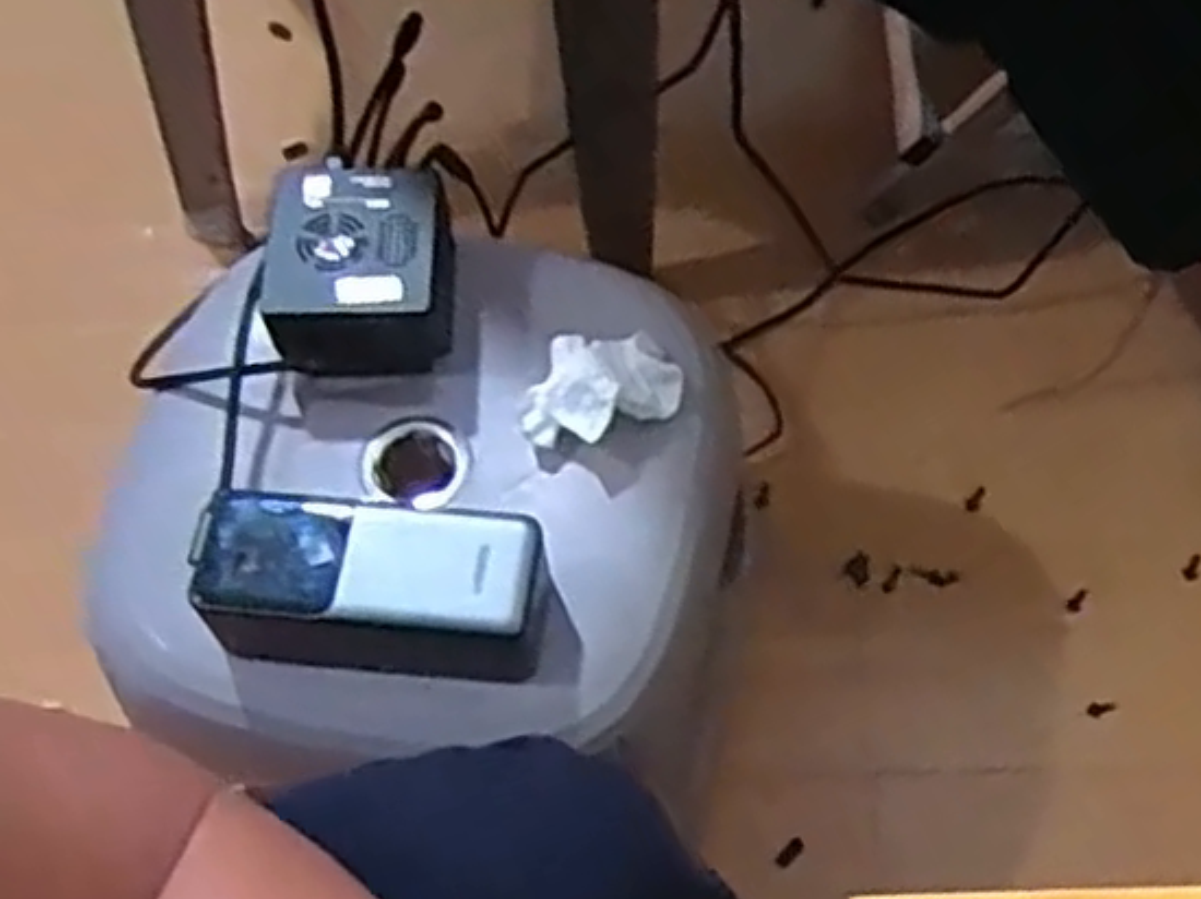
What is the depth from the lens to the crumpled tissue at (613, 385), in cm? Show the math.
Edges: (527, 392), (684, 391)
Real size parallel to the image plane ≈ 6.8 cm
Size in pixels = sqrt((684 - 527)^2 + (392 - 391)^2) = 157 px
Focal length ≈ 1380 px
Distance = focal length * real size / size in pixels = 1380 * 6.8 / 157 = 59.8 cm
